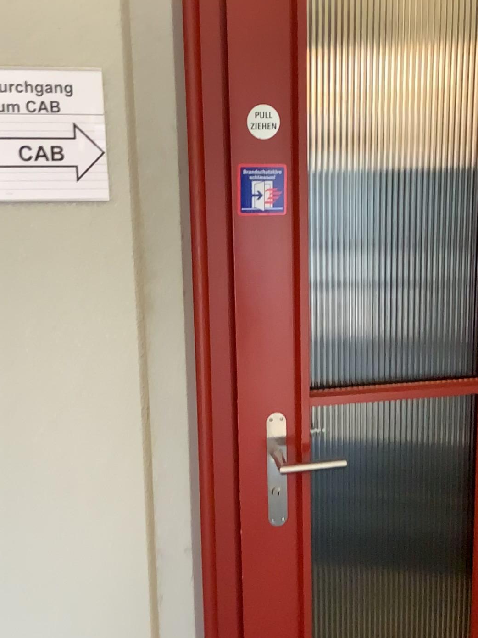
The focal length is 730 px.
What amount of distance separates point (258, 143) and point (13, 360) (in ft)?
1.89

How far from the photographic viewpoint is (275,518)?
57.9 inches

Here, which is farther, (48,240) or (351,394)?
(351,394)

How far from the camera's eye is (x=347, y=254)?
14.1 ft

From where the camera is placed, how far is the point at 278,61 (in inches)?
50.6

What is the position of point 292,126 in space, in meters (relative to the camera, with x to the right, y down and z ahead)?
(0.10, -0.35, 1.31)

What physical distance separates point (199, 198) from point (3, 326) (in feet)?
1.34

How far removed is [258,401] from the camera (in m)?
1.42

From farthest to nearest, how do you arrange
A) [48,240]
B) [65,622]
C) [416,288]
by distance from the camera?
[416,288] → [65,622] → [48,240]

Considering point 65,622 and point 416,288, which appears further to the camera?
point 416,288

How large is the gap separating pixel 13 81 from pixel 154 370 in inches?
20.8

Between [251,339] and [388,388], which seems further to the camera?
[388,388]

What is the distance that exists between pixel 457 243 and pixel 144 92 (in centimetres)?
338

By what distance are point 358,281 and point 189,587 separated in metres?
2.98

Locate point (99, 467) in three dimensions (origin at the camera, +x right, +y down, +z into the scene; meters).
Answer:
(-0.25, 0.27, 1.34)

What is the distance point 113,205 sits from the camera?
1.25m

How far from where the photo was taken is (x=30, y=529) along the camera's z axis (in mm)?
1338

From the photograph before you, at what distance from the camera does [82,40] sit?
46.6 inches

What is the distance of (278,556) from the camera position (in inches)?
58.6

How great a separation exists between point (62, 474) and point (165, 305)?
36cm

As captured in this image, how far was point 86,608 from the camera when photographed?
1.38 meters

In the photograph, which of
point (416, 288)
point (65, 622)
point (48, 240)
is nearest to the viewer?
point (48, 240)

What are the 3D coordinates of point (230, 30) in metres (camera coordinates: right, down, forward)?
(-0.01, -0.51, 1.28)
